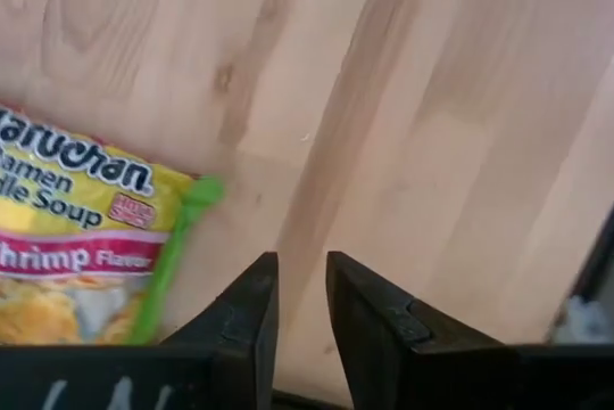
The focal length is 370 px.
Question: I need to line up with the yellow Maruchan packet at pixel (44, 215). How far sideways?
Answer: Just about 10.2cm to the left.

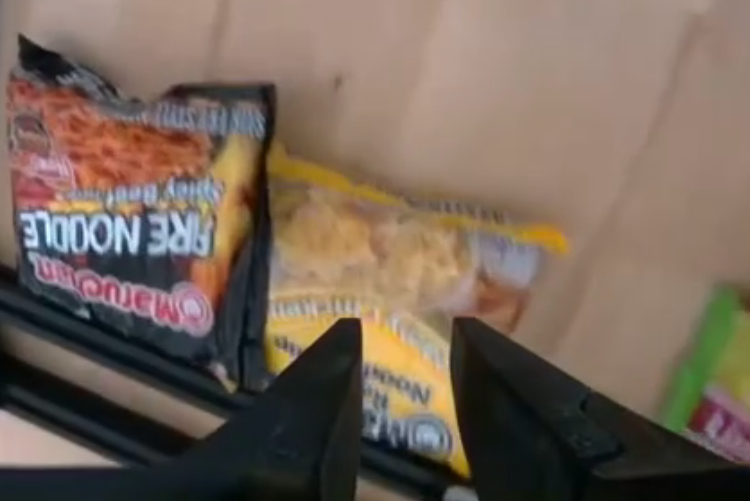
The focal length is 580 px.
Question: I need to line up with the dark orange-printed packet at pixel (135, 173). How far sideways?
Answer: Just about 10.4cm to the left.

